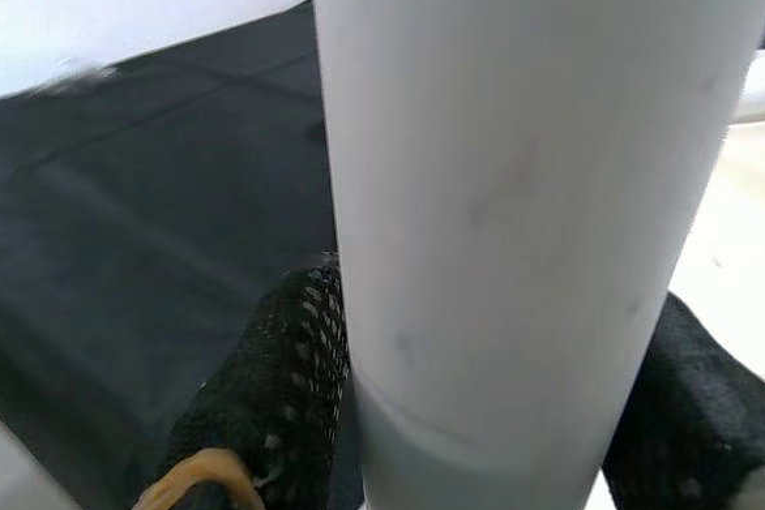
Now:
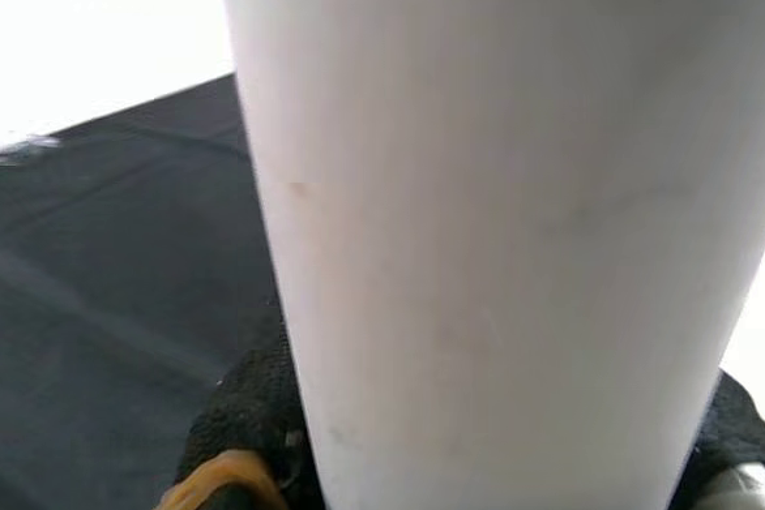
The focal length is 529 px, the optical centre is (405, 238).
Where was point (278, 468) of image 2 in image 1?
on the gripper
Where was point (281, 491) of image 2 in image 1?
on the gripper
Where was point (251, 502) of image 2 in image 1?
on the gripper
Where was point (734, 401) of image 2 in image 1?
on the gripper
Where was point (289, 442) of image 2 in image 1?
on the gripper
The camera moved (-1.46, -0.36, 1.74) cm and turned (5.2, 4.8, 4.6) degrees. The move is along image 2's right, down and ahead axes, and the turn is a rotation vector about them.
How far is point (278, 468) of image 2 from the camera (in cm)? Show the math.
Match in image 1: it moves with the camera, so can't triangulate
Depth by eye: about 5.9 cm
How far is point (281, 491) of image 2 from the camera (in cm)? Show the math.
Match in image 1: it moves with the camera, so can't triangulate
Depth by eye: about 5.8 cm
